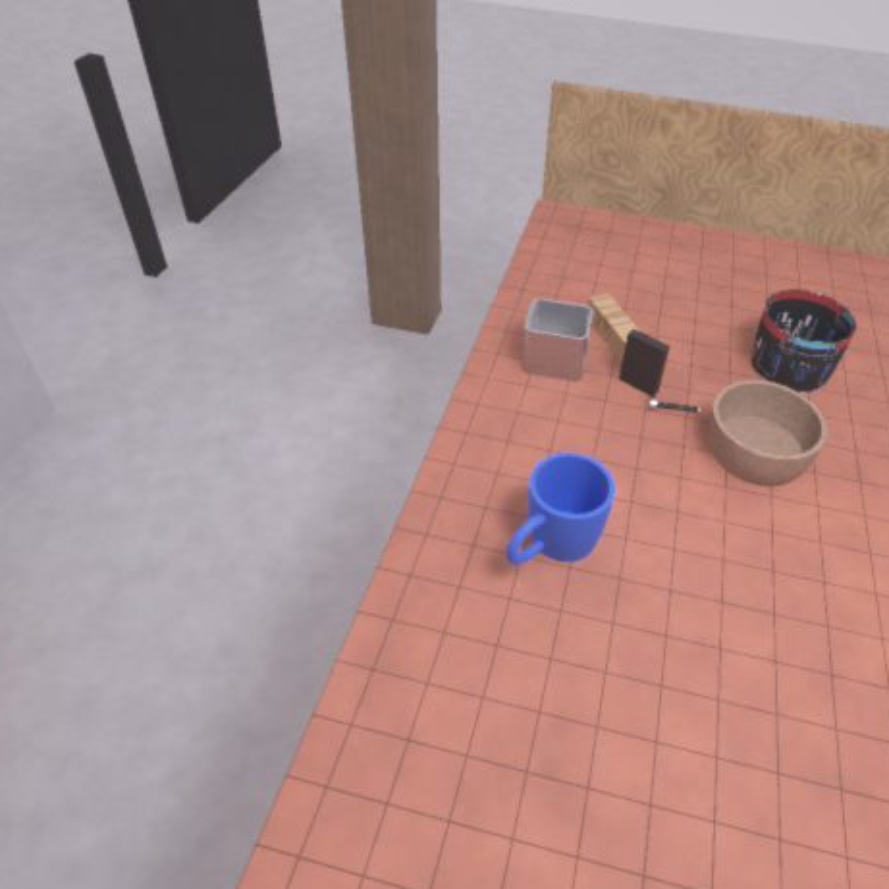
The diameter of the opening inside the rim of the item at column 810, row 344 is 3.9 inches.
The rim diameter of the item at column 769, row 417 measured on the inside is 4.2 inches.
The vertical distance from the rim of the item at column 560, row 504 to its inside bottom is 2.9 inches.
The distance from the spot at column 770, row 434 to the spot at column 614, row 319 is 9.1 inches.
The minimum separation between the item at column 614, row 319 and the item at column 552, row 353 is 1.2 inches.
